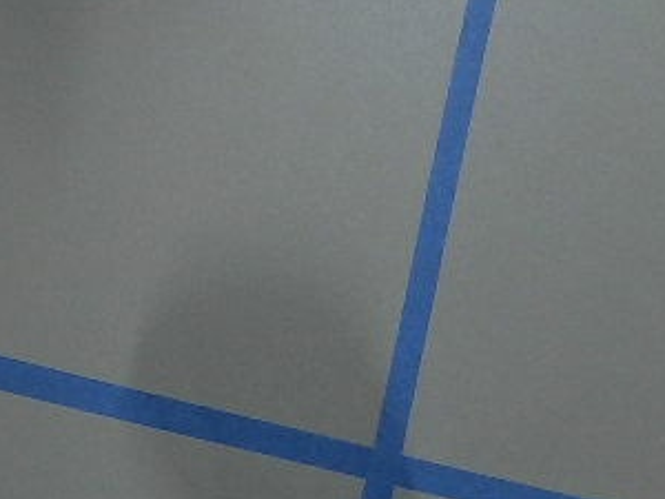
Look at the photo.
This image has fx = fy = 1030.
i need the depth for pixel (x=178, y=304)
32.0 cm
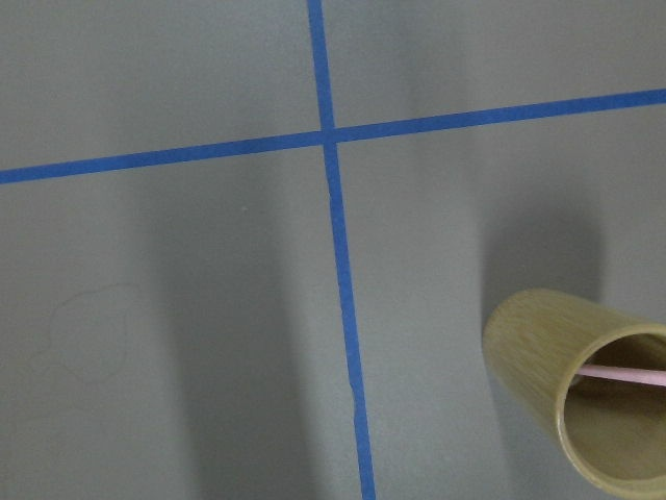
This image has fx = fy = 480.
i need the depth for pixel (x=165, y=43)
34.7 cm
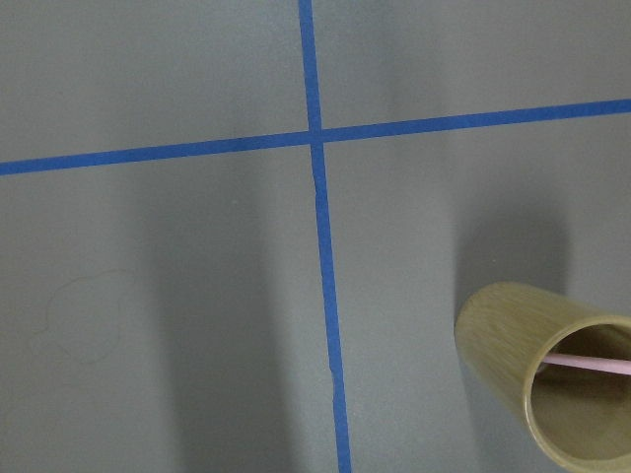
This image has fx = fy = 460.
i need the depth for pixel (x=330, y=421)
36.0 cm
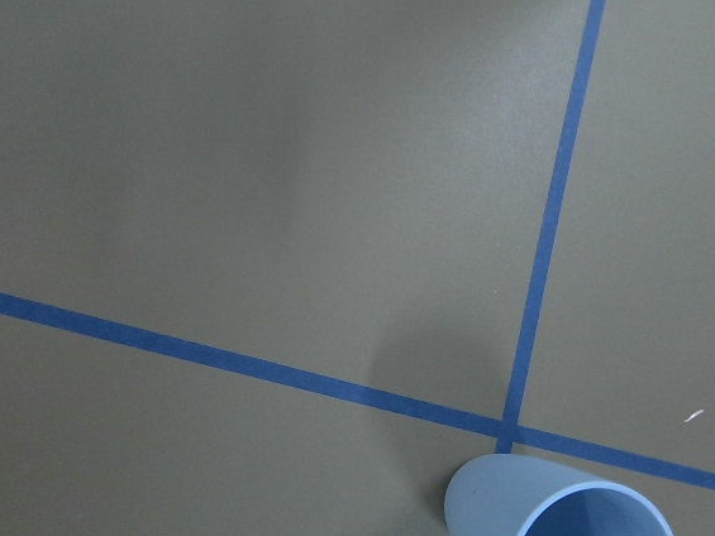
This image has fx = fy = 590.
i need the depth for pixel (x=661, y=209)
37.0 cm
